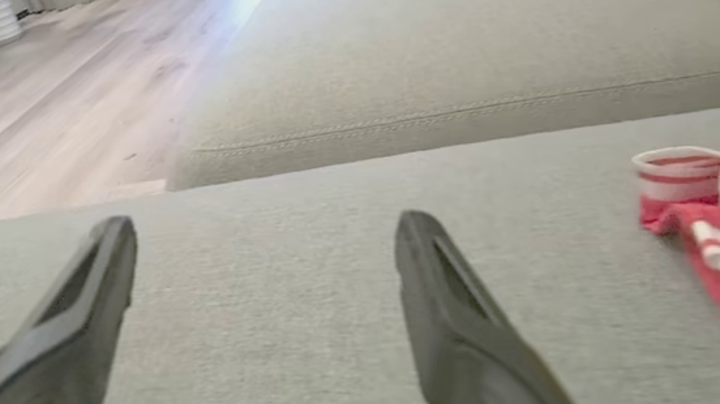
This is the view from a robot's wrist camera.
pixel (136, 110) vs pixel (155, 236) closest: Pixel (155, 236)
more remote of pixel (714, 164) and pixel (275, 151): Pixel (275, 151)
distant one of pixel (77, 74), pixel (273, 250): Pixel (77, 74)
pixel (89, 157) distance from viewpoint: 1515 millimetres
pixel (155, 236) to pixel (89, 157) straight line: 1286 millimetres
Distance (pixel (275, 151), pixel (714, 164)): 372 millimetres
